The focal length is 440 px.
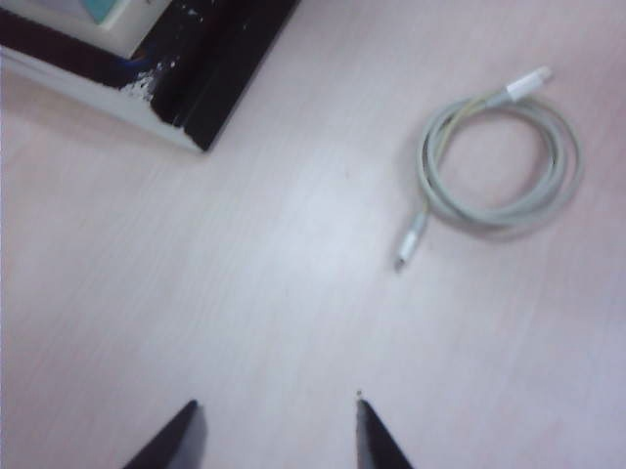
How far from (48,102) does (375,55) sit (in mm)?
219

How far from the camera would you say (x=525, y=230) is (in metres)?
0.228

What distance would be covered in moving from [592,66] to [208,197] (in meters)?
0.230

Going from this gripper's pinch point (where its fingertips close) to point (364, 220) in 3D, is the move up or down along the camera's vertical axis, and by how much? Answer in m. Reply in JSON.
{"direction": "up", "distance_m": 0.046}

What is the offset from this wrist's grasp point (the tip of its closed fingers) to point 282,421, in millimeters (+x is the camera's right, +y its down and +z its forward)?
(-10, 53, 123)

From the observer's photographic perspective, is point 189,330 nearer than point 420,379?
No

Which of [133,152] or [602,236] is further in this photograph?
[133,152]

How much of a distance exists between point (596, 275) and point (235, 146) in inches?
8.11

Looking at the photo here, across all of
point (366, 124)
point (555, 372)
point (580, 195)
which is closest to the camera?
point (555, 372)

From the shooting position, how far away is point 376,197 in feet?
0.806

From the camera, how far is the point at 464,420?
206 mm

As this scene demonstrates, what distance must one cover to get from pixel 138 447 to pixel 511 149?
0.249 metres

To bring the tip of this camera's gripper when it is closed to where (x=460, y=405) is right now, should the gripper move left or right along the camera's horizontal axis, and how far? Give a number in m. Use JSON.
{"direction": "right", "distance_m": 0.074}

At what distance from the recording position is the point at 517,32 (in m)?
0.263

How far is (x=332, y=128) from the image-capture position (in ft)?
0.862

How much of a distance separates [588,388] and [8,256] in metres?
0.322

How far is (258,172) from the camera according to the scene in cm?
26.1

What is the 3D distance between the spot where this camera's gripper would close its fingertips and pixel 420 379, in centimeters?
13.6

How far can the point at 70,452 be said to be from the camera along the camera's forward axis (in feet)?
0.748

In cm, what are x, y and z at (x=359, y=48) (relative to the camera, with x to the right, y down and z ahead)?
(2.4, -11.6, 27.6)

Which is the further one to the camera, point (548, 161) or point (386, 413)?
point (548, 161)

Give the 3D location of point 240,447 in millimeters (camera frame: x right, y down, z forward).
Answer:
(-40, 103, 217)

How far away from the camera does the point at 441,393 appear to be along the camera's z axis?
21.1 cm

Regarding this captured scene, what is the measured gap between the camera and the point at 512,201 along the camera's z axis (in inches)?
9.21

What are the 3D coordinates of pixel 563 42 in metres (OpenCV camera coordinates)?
(0.140, -0.111, 0.257)

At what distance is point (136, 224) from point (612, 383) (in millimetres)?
259

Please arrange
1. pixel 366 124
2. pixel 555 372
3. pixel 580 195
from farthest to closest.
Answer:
pixel 366 124 → pixel 580 195 → pixel 555 372
